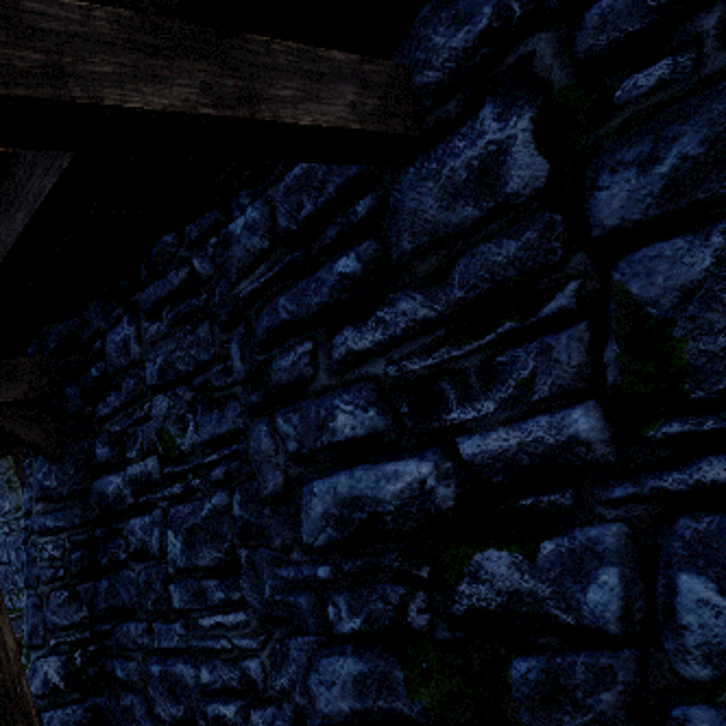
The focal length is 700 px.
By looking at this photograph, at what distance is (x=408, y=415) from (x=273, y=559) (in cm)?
132

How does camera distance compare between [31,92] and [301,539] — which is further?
[301,539]

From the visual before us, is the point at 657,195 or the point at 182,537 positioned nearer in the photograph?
the point at 657,195

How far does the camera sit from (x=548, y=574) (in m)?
2.65

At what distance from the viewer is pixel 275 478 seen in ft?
12.4

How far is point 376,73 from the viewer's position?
299 cm

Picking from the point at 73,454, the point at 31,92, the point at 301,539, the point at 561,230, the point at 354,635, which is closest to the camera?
the point at 31,92

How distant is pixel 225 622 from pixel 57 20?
330 cm

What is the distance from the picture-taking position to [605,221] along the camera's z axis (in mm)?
2543

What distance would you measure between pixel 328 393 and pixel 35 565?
353cm

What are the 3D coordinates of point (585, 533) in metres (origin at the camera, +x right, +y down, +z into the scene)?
(0.77, 0.61, 2.55)

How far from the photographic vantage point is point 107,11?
212 cm

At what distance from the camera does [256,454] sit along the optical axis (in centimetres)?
395

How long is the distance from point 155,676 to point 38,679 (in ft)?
4.76

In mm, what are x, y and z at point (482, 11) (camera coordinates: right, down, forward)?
(426, -1307, 2920)

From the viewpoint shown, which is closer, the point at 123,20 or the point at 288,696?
the point at 123,20

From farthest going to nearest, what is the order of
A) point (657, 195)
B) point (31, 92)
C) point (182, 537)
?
point (182, 537), point (657, 195), point (31, 92)

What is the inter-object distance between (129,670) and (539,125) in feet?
14.4

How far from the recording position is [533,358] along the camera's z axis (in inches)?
108

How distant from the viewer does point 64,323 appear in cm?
565

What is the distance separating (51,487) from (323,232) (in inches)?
134

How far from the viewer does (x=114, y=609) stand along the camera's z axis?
16.5 feet

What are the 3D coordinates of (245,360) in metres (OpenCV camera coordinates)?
(-0.69, 0.00, 3.98)
